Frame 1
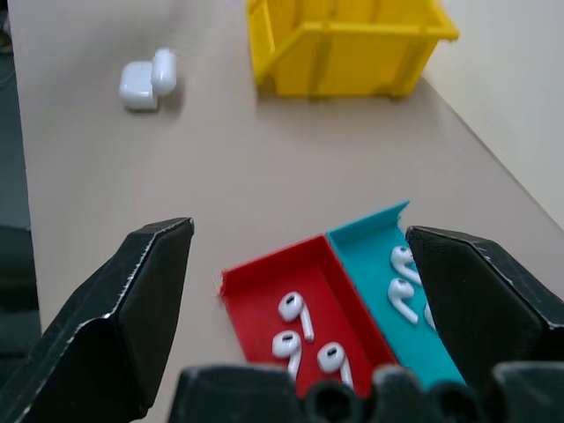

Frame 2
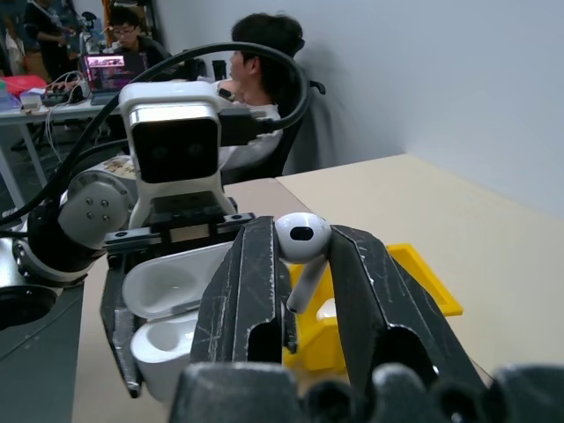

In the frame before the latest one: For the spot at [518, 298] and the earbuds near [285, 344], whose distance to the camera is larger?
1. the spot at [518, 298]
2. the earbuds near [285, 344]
2
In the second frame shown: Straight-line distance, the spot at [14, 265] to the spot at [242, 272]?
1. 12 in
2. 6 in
1
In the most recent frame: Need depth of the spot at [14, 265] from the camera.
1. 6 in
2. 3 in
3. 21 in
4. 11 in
4
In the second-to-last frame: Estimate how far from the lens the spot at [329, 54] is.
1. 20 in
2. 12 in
2
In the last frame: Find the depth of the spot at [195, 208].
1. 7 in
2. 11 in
1
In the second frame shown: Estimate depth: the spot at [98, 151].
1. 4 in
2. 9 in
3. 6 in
2
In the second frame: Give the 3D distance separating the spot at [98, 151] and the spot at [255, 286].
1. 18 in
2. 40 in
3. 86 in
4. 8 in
4
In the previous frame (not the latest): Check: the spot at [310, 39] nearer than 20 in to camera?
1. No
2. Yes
2
